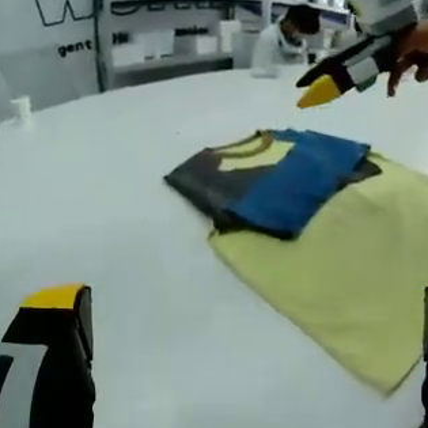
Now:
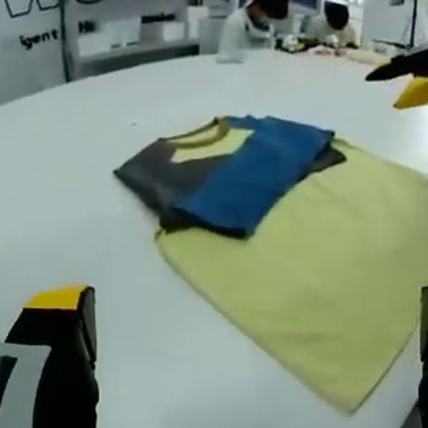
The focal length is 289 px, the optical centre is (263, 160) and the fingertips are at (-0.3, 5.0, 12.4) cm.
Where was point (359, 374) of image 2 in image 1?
[395, 360]
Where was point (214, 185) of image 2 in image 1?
[260, 192]
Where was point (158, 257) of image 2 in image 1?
[210, 255]
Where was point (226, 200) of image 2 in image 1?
[273, 205]
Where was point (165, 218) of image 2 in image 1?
[218, 220]
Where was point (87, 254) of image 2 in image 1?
[139, 253]
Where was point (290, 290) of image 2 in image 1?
[332, 286]
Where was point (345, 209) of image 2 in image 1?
[381, 217]
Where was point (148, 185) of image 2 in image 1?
[199, 190]
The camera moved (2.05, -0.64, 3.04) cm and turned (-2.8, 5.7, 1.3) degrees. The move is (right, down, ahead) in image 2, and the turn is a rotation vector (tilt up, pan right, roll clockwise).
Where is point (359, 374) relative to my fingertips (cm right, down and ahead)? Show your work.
In image 1: (395, 360)
Lens distortion: significant, but it mostly cancels in the depth
Without the rotation = (395, 360) rotated by (2.8, -5.7, -1.3) degrees = (362, 330)
Parallax in y = 330 - 374 = -44 px
Pixels from centre = 330 - 160 = 170 px
Depth = (focal length · move down - pixels from centre · move ahead) / parallax = (289 · (-0.64) - 170 · 3.04) / (-44) = (-184.96 - 516.8) / (-44) = -701.76 / (-44) = 15.9 cm
Right of the camera ≈ 7.0 cm
Down from the camera ≈ 15.6 cm
Offset = (right, down, depth) - fingertips = (7.0, 15.6, 15.9) - (-0.3, 5.0, 12.4) = (7.3, 10.6, 3.5) cm
Between the fingers? no
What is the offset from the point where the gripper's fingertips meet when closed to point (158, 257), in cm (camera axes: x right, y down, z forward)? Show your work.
In image 1: (210, 255)
Lens distortion: too large to triangulate
Estimated depth ≈ 25.5 cm
Right of the camera ≈ -10.2 cm
Down from the camera ≈ 9.4 cm
Offset = (right, down, depth) - fingertips = (-10.2, 9.4, 25.5) - (-0.3, 5.0, 12.4) = (-9.9, 4.4, 13.1) cm
Between the fingers? no
